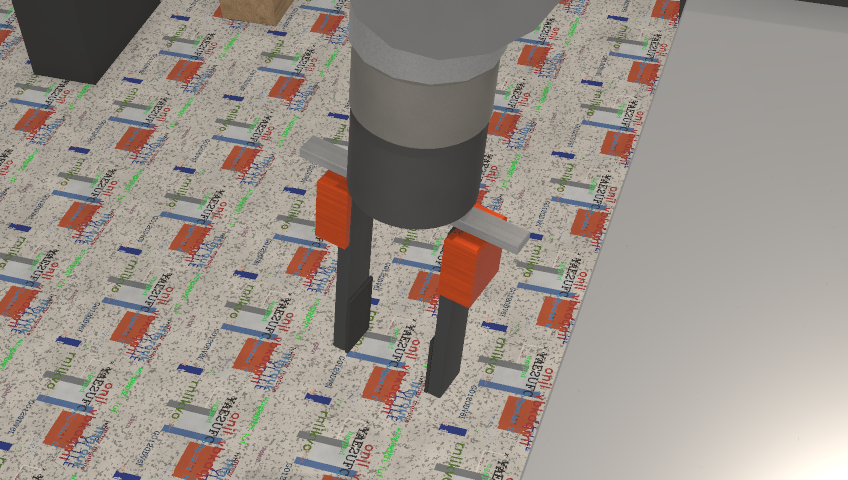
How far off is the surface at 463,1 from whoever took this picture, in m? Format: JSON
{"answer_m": 0.56}

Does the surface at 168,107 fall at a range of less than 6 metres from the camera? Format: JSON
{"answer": true}

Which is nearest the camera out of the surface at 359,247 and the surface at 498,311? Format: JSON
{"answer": "surface at 359,247"}

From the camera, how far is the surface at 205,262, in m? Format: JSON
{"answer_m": 2.51}

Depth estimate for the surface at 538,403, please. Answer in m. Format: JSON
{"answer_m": 2.24}

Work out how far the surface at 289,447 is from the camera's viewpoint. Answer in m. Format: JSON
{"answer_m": 2.21}

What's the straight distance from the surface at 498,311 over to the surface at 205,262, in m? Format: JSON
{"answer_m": 0.53}

